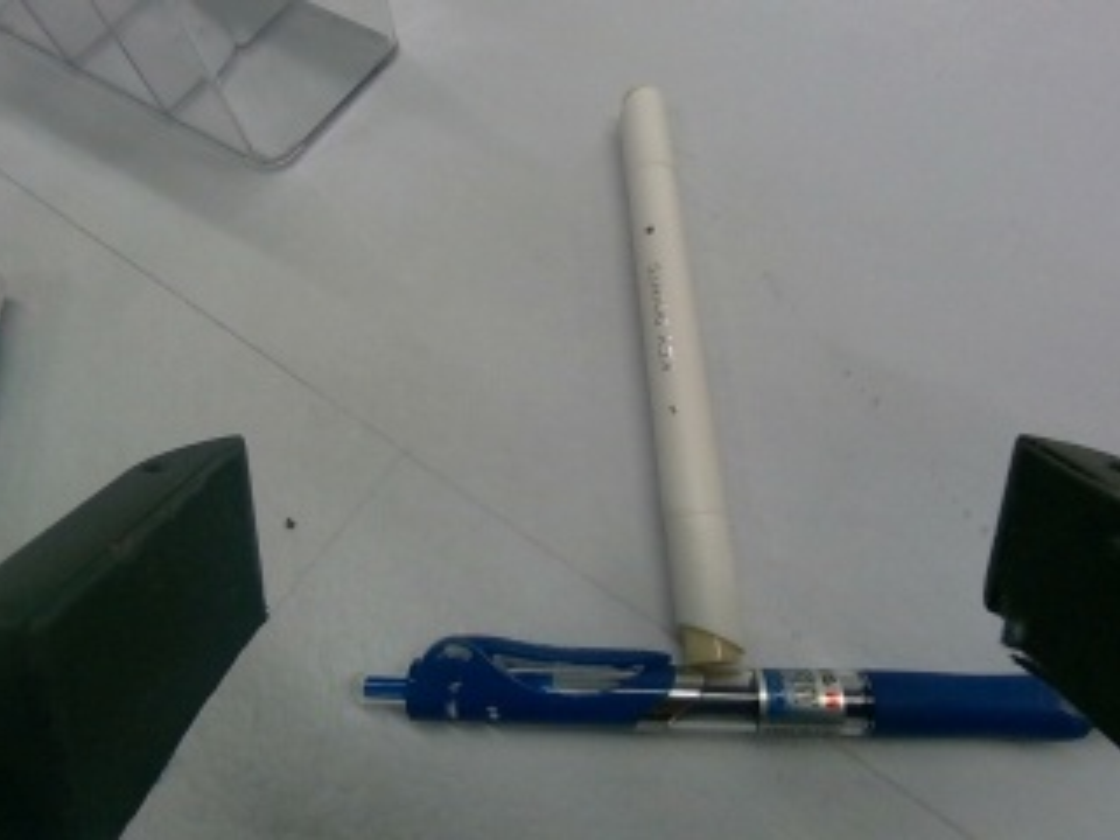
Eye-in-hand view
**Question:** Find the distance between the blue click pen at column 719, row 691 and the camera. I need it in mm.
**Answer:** 141 millimetres

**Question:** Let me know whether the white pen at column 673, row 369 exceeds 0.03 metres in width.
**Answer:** no

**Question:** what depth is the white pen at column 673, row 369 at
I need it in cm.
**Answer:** 16.5 centimetres

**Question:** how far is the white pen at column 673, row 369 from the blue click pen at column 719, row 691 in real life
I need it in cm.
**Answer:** 6.6 centimetres

